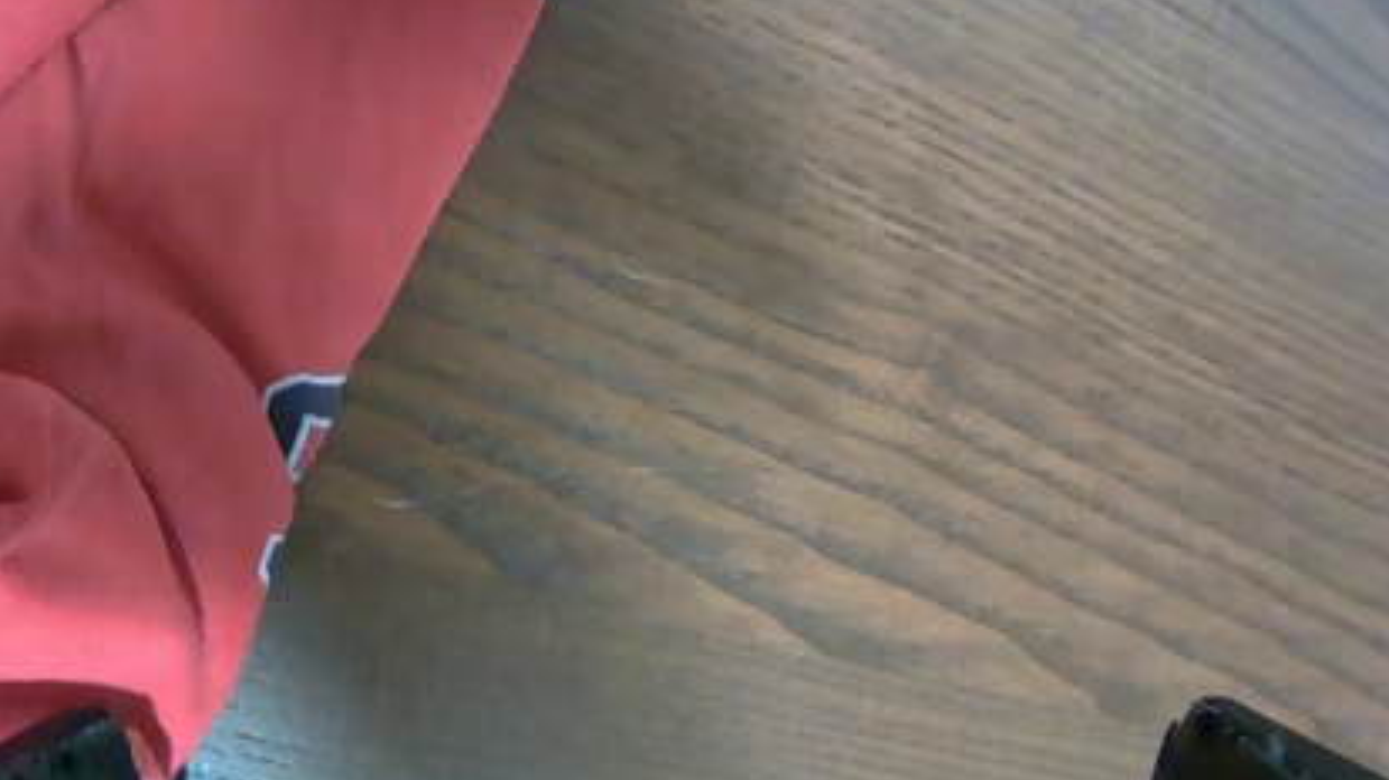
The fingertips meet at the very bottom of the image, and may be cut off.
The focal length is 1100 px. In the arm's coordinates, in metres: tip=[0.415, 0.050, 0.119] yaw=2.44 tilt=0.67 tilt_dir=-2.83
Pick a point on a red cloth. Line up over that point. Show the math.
Red cloth: pixel (31, 92)
Where the gripper would land: (390, 604)
Error right in the image ≈ -0.061 m
Error up in the image ≈ 0.080 m
Image right, in the arm's axes = (cos(yaw), sin(yaw)) = (cos(2.44), sin(2.44)) = (-0.764, 0.645)
Image up, in the arm's axes = (-sin(yaw), cos(yaw)) = (-0.645, -0.764)
Move = error right × image right + error up × image up = -0.061 × (-0.764, 0.645) + 0.080 × (-0.645, -0.764) = (-0.005, -0.100) m
Goal = tip + move = (0.415, 0.050) + (-0.005, -0.100) = (0.410, -0.050) m
Distance to move = √((-0.005)² + (-0.100)²) = 0.100 m
Lined up already (within 0.02 m)? 0.100 ≥ 0.02, so no
